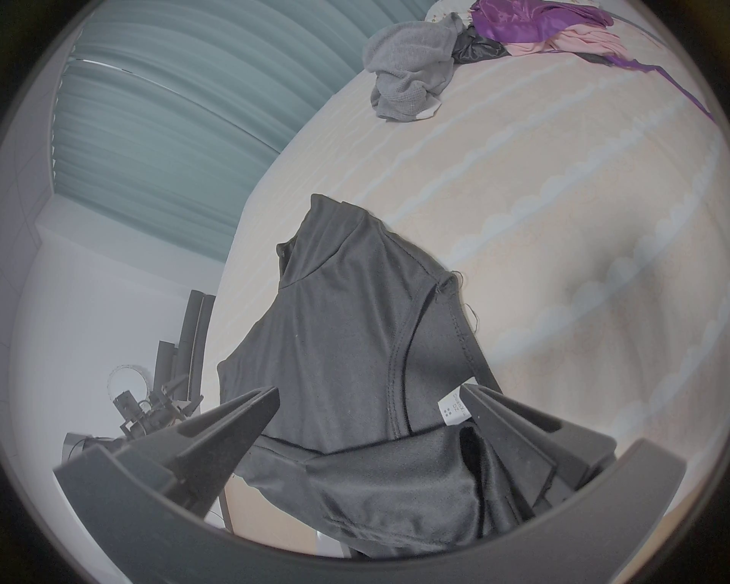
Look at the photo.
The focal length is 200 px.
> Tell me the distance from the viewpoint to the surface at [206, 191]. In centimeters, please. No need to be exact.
136
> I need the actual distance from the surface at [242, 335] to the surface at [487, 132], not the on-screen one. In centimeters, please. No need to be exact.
55
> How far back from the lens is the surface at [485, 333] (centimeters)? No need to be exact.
11
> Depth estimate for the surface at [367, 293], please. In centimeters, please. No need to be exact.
18
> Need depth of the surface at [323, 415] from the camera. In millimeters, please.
177
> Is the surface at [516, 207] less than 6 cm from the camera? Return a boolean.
False
